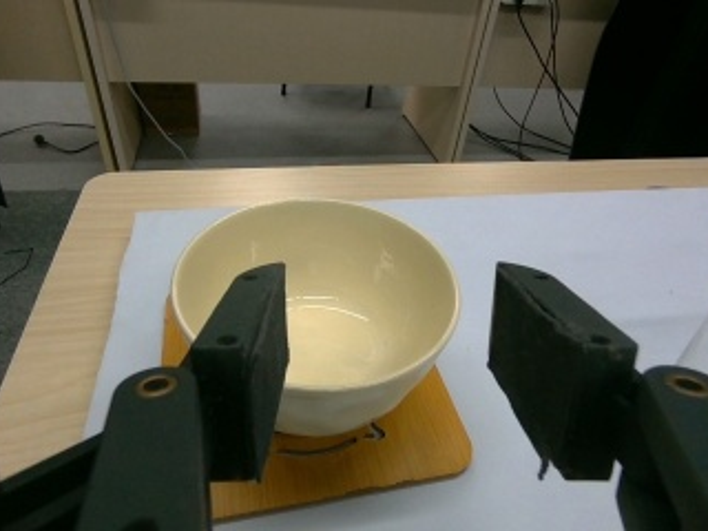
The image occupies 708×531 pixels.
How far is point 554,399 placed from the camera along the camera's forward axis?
7.8 centimetres

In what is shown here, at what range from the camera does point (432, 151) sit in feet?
6.52

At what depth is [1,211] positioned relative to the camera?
1418mm

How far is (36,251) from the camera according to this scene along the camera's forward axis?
50.89 inches

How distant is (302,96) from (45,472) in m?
2.45

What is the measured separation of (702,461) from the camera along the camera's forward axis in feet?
0.17

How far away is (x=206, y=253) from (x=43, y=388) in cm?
12.3

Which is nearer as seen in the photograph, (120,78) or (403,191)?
(403,191)

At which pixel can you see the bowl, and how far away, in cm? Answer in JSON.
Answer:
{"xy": [317, 304], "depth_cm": 26.7}

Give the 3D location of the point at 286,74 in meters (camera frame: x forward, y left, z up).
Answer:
(1.521, 0.214, 0.608)

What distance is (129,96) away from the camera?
1664 millimetres

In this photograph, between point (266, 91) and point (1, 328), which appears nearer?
point (1, 328)

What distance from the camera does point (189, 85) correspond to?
5.953 feet

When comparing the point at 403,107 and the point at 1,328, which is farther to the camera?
the point at 403,107

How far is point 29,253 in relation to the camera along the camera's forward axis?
1284 millimetres

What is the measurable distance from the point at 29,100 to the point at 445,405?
95.59 inches

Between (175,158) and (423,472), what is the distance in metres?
1.78

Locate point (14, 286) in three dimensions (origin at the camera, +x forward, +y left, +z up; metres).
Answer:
(1.183, 0.848, -0.052)
